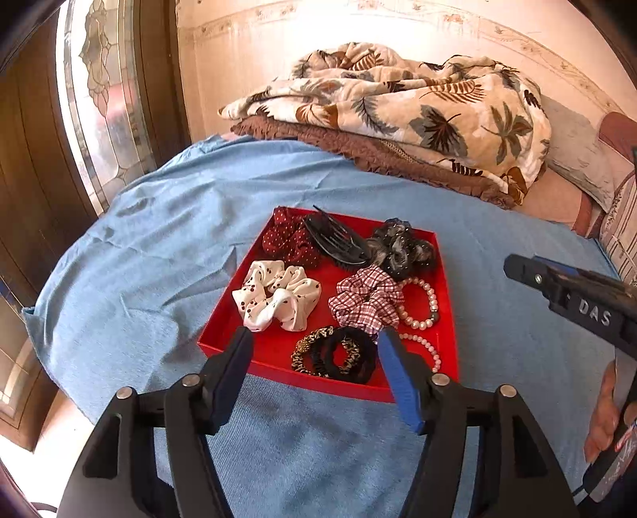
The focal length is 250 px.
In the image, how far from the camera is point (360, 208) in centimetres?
42.0

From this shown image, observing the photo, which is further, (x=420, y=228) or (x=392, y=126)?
(x=392, y=126)

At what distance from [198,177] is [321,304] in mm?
445

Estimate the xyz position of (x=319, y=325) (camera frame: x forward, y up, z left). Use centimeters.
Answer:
(24.9, -6.0, -0.3)

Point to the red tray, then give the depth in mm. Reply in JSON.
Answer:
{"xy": [444, 303], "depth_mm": 244}

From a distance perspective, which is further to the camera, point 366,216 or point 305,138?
point 305,138

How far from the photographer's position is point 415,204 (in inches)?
17.46

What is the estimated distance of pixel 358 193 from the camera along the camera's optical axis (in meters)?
0.454

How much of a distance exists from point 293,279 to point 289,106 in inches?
20.58

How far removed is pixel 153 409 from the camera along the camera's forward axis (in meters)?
0.057

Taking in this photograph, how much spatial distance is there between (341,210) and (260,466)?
0.384 m

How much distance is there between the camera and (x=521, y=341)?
0.228 m

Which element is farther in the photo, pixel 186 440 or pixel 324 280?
pixel 324 280

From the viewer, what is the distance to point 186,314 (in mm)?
245

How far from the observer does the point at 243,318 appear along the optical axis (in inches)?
9.13

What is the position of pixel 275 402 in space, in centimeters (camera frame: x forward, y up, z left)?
(18.9, -11.8, 3.6)

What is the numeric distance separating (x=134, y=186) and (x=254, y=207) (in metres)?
0.397

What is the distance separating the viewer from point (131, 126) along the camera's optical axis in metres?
0.640
